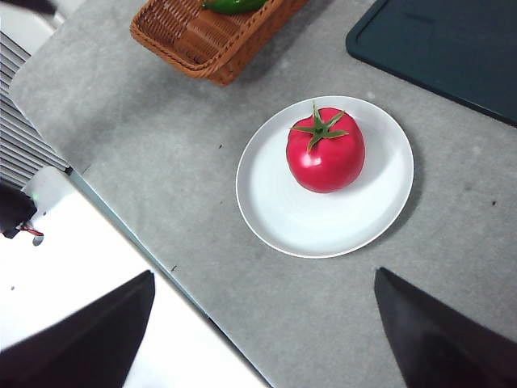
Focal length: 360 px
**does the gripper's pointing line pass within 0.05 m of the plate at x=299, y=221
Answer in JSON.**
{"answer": false}

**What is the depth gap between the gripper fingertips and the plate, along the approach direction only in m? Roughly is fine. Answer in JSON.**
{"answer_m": 0.24}

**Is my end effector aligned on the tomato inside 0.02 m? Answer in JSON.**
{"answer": false}

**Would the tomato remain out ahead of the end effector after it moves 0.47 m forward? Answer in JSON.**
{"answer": false}

